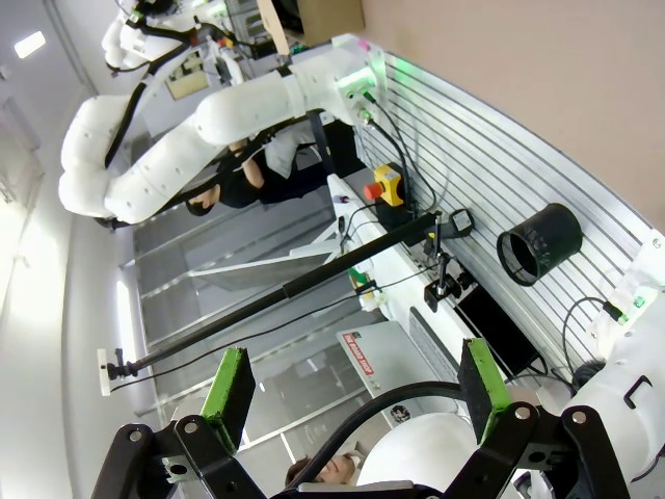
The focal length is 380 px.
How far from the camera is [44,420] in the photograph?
138.8 cm

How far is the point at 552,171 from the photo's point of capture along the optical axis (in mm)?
445

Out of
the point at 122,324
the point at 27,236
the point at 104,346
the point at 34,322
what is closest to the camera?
the point at 34,322

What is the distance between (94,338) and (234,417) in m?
2.78

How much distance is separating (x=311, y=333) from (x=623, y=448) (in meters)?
2.75

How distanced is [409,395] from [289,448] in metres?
2.27

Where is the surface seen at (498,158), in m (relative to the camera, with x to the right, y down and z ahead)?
(0.260, -0.155, 0.541)

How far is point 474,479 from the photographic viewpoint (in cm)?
7.1

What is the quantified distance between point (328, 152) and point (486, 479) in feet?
7.67

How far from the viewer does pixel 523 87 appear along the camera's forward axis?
0.26 meters

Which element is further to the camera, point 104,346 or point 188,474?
point 104,346

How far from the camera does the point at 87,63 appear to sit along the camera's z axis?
12.918ft

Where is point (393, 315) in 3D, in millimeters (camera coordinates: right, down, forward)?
(182, 174, 1113)

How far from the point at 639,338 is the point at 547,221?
208mm

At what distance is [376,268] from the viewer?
106.8 cm

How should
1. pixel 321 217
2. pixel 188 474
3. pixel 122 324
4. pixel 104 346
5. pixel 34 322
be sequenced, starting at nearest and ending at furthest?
pixel 188 474, pixel 34 322, pixel 104 346, pixel 122 324, pixel 321 217

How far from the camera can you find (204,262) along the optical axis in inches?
133.11

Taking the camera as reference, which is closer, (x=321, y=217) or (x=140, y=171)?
(x=140, y=171)

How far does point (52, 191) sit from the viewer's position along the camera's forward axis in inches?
95.39

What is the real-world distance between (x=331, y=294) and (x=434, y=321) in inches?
88.08

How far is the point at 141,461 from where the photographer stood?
3.21 inches

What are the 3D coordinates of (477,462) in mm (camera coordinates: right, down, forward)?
(34, 48, 75)

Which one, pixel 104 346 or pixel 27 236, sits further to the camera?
pixel 104 346
